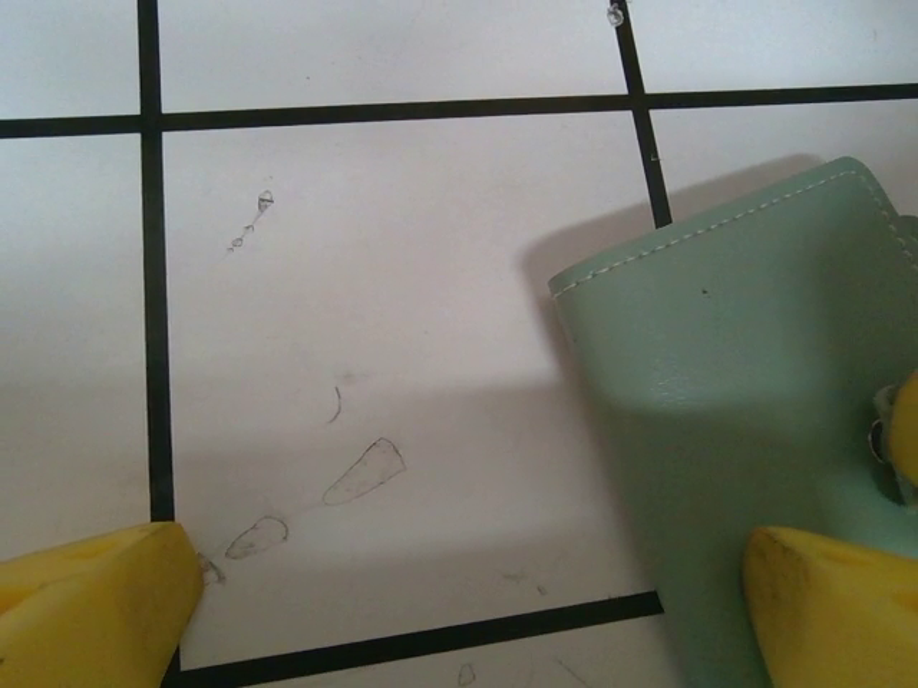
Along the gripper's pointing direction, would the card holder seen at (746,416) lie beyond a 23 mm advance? No
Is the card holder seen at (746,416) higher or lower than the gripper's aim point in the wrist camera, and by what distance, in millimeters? up 19
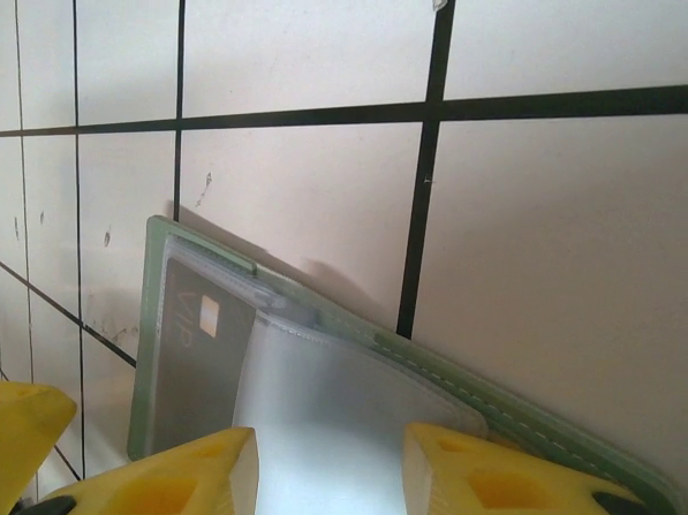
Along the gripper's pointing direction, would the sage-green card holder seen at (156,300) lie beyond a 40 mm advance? Yes
